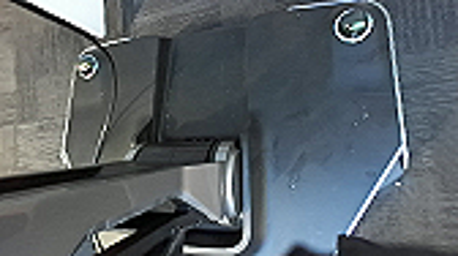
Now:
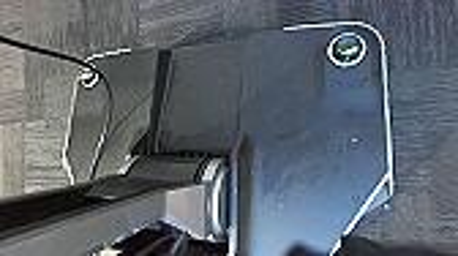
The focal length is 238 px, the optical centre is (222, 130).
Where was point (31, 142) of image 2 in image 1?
[24, 145]
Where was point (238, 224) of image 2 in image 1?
[252, 207]
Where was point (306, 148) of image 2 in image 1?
[317, 126]
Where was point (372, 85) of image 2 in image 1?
[380, 60]
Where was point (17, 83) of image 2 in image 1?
[6, 85]
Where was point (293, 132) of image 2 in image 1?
[302, 111]
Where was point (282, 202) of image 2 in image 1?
[295, 183]
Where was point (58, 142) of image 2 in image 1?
[54, 143]
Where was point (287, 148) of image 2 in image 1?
[297, 127]
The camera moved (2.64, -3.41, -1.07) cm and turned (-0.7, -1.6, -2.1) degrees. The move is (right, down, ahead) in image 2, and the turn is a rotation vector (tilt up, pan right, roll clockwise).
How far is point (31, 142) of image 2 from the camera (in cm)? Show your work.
Match in image 1: (24, 145)
Lens distortion: small
Without the rotation = (24, 145) rotated by (0.7, 1.6, 2.1) degrees = (35, 135)
Parallax in y = 135 − 142 = -7 px, too small to triangulate
Depth by eye ≈ 101.6 cm
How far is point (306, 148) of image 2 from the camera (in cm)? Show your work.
Match in image 1: (317, 126)
Lens distortion: small
Without the rotation = (317, 126) rotated by (0.7, 1.6, 2.1) degrees = (325, 127)
Parallax in y = 127 − 148 = -21 px
Pixels from centre = 127 − 130 = -3 px
Depth = (focal length × move down − pixels from centre × move ahead) ÷ parallax = (238 × (-3.41) − (-3) × (-1.07)) ÷ (-21) = (-811.58 − 3.21) ÷ (-21) = -814.79 ÷ (-21) = 38.8 cm
